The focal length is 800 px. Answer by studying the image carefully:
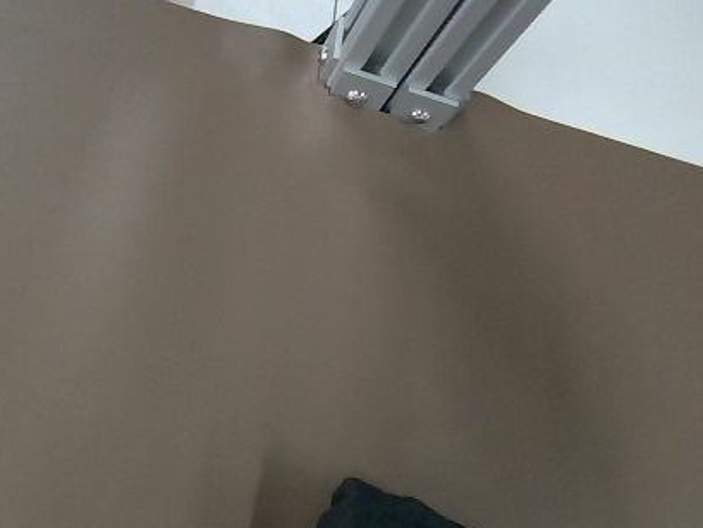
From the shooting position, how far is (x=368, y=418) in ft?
1.08

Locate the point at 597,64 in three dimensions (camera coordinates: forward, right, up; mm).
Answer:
(583, 171, 139)

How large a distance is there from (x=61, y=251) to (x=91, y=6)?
4.96 inches

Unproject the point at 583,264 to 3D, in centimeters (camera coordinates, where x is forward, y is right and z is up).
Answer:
(40.8, 11.4, 0.0)

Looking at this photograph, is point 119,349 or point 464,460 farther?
point 464,460

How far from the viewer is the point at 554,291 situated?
1.295 feet

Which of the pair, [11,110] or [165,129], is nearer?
[11,110]

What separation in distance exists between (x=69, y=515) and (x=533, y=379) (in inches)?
8.24

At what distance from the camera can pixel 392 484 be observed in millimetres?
321

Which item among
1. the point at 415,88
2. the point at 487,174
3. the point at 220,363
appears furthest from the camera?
the point at 487,174

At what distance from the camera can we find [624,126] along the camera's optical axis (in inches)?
22.17

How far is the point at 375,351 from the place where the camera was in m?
0.34

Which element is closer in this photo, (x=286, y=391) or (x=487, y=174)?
(x=286, y=391)

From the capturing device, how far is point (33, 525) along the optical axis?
0.26 meters

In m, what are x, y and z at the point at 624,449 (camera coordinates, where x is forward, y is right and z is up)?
(0.371, 0.123, -0.084)

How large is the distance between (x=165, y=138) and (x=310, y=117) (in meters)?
0.07

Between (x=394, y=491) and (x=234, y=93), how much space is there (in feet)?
0.63

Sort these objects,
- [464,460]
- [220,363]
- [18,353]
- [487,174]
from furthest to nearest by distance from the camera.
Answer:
[487,174] > [464,460] > [220,363] > [18,353]

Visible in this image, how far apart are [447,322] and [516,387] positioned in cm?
4.2

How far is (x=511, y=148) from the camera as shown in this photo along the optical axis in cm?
41.9

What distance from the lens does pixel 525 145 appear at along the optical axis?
0.42 metres

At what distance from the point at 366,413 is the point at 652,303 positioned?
0.558ft

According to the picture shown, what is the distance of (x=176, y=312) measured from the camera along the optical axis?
1.043 ft
